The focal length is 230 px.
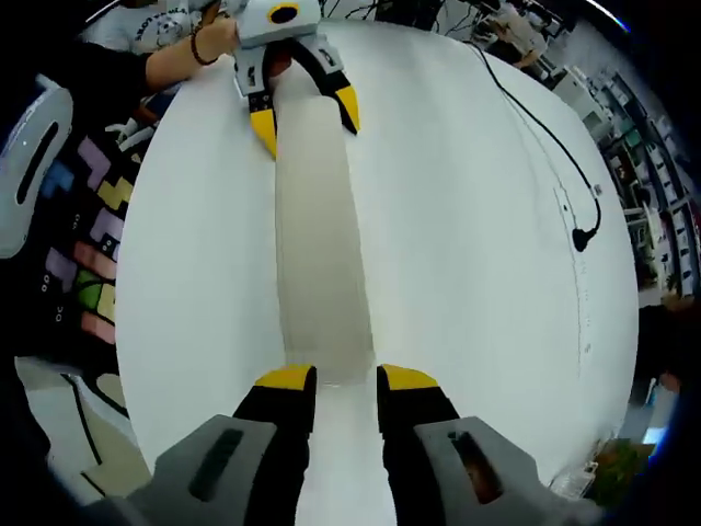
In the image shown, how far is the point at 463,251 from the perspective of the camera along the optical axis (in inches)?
7.53

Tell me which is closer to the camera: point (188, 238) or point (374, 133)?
point (188, 238)

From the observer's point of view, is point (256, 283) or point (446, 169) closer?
point (256, 283)

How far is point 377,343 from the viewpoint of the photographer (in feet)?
0.55

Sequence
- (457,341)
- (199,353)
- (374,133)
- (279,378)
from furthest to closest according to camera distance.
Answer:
1. (374,133)
2. (457,341)
3. (199,353)
4. (279,378)

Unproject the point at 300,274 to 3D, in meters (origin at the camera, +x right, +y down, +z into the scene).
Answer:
(-0.031, 0.008, 0.149)

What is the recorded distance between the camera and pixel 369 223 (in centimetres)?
18.6

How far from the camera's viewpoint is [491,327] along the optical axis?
17.9 cm

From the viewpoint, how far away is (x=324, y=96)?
0.599 feet

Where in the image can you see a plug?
(581, 236)

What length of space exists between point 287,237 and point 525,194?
282 millimetres

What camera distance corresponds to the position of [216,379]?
0.15 meters

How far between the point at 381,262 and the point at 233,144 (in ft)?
0.61

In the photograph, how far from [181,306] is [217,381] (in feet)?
0.23

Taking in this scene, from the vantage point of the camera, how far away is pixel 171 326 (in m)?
0.15

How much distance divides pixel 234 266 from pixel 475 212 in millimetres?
227

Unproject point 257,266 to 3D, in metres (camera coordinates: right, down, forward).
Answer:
(-0.069, 0.003, 0.171)

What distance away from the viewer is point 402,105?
225 millimetres
